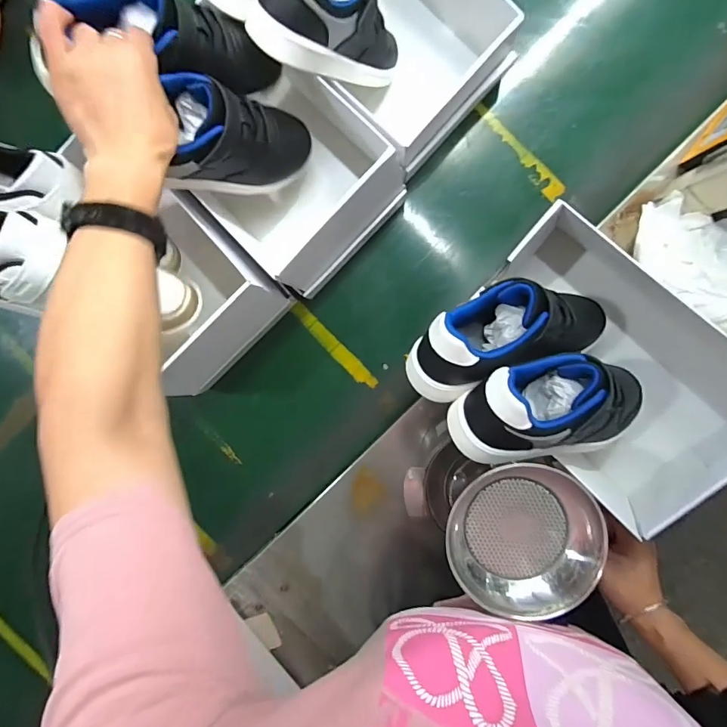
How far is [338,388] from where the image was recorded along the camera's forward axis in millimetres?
608

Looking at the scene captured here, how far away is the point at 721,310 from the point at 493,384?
0.920 feet

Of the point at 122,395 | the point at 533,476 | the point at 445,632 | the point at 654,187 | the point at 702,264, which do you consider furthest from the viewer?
the point at 654,187

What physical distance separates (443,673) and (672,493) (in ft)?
1.04

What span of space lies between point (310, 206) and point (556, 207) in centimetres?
28.8

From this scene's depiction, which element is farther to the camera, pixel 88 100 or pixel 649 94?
pixel 649 94

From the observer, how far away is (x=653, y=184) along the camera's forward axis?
0.54 meters

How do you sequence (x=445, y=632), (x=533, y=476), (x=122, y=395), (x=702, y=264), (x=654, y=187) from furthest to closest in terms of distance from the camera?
(x=654, y=187) → (x=702, y=264) → (x=533, y=476) → (x=445, y=632) → (x=122, y=395)

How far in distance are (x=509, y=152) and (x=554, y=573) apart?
1.653 feet

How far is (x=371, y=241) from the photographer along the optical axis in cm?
58.2

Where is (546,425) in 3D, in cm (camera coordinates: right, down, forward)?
(15.5, 5.2, 36.1)

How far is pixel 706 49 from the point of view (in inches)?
21.80

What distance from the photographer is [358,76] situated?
472 mm

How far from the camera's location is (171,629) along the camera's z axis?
0.21 m

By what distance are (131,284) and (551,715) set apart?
385mm

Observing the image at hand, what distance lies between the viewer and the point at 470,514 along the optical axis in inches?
15.00

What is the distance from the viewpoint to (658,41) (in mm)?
563

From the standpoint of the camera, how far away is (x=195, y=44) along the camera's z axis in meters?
0.39

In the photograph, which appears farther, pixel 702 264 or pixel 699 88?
pixel 699 88

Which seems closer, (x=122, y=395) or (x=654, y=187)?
(x=122, y=395)

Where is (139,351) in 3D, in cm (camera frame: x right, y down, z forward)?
(-15.2, -0.8, 28.9)

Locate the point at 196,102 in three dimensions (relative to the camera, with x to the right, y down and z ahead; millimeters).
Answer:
(-152, -238, 388)

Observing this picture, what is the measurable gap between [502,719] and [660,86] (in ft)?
2.41
